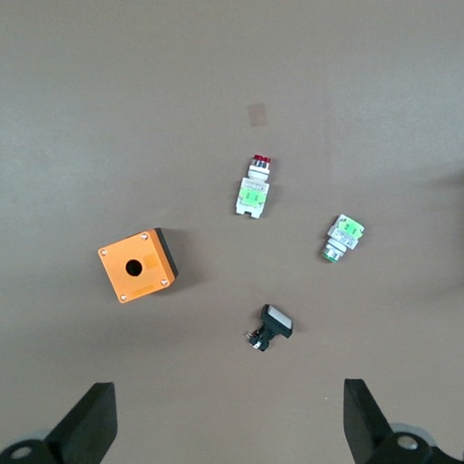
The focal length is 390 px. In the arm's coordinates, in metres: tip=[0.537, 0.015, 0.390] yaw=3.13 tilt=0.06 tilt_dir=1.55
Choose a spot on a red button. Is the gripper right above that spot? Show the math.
Red button: pixel (254, 188)
Going straight down, the gripper lands at: (249, 246)
Error right in the image: about 0.009 m
Error up in the image: about 0.083 m
Image right, in the arm's axes = (cos(yaw), sin(yaw)) = (cos(3.13), sin(3.13)) = (-1.000, 0.012)
Image up, in the arm's axes = (-sin(yaw), cos(yaw)) = (-0.012, -1.000)
Move = error right * image right + error up * image up = 0.009 * (-1.000, 0.012) + 0.083 * (-0.012, -1.000) = (-0.010, -0.083) m
Target = tip + move = (0.537, 0.015) + (-0.010, -0.083) = (0.527, -0.068) m
Distance to move = sqrt((-0.010)^2 + (-0.083)^2) = 0.084 m
Lined up (within 0.02 m)? 0.084 >= 0.02, so no
